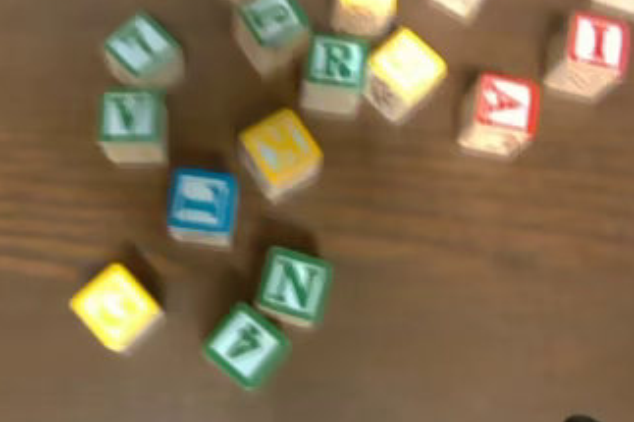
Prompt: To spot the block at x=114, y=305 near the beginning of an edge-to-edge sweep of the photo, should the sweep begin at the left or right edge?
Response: left

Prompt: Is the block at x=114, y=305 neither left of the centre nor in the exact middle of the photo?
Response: no

